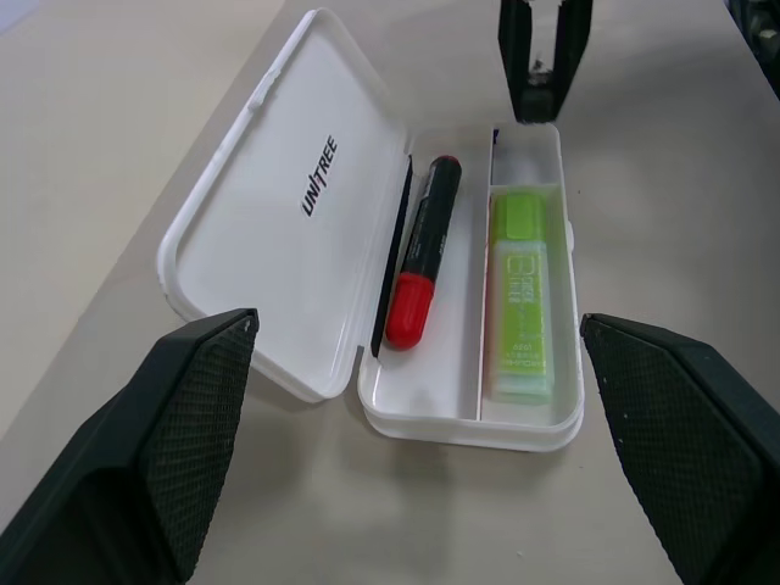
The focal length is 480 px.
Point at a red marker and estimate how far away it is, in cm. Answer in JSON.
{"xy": [421, 261], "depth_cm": 22.6}
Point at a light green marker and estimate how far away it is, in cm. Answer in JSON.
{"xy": [521, 294], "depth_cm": 21.5}
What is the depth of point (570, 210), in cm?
25.9
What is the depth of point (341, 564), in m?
0.172
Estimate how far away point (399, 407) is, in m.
0.197
